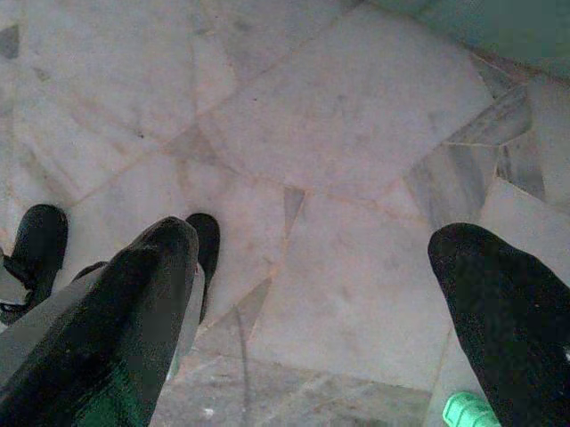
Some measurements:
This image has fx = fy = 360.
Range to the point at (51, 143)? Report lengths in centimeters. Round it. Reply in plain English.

Measured from the camera, the point at (51, 143) is 59 centimetres away.

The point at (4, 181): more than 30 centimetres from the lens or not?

yes

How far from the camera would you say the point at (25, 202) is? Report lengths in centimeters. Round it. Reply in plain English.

The point at (25, 202) lies at roughly 59 centimetres from the camera.

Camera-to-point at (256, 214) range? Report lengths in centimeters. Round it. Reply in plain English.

From where the picture was taken, the point at (256, 214) is about 64 centimetres away.

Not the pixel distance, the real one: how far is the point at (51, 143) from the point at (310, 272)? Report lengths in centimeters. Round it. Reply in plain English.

A straight line from the point at (51, 143) to the point at (310, 272) would be 49 centimetres long.

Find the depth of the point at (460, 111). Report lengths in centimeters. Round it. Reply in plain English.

The point at (460, 111) is at a depth of 67 centimetres.

